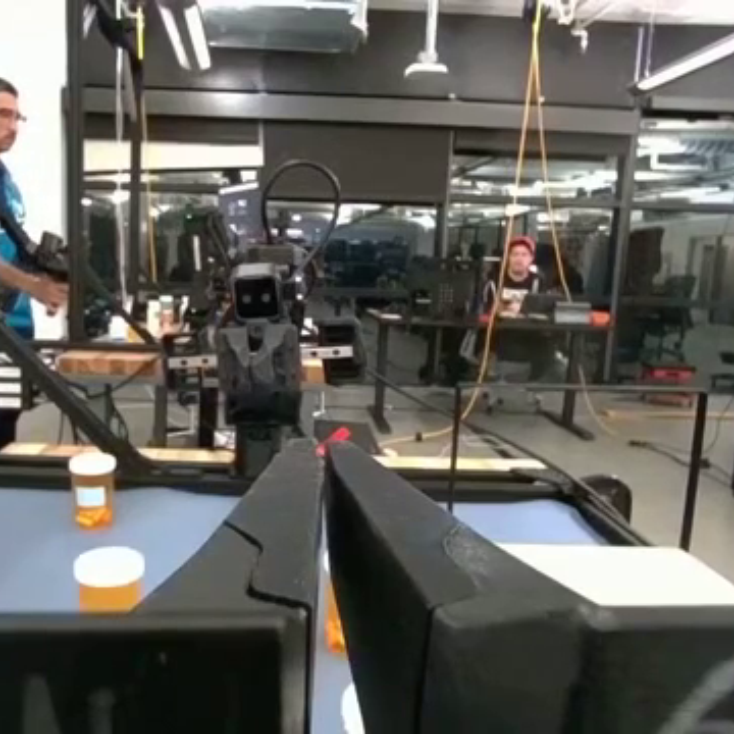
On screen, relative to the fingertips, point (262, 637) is lower.
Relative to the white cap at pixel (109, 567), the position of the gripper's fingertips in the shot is higher.
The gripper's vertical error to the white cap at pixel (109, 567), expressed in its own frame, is 23 centimetres down.
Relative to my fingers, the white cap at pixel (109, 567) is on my left.
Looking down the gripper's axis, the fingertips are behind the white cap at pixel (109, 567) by 27 centimetres.
